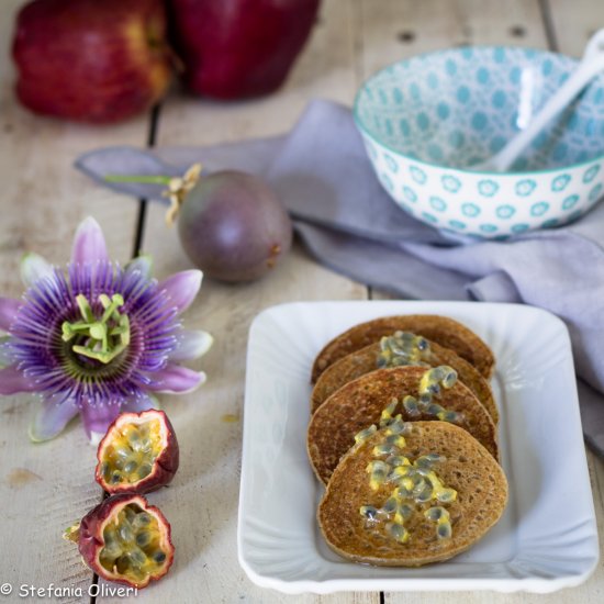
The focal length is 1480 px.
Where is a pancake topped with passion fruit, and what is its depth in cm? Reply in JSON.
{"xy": [392, 403], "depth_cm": 68.4}
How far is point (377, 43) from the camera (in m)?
1.053
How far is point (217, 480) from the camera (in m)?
0.714
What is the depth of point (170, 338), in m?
0.749
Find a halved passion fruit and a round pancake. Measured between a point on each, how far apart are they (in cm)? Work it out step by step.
Halved passion fruit: at (125, 540), depth ≈ 65.4 cm
Round pancake: at (421, 529), depth ≈ 64.2 cm
Difference across the image ≈ 13.0 cm
Depth difference = 65.4 - 64.2 = 1.2 cm
Straight-line distance = √(difference across the image² + depth difference²) = √(13.0² + 1.2²) = 13.1 cm
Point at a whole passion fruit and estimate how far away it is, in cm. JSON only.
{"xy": [233, 226], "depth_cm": 79.3}
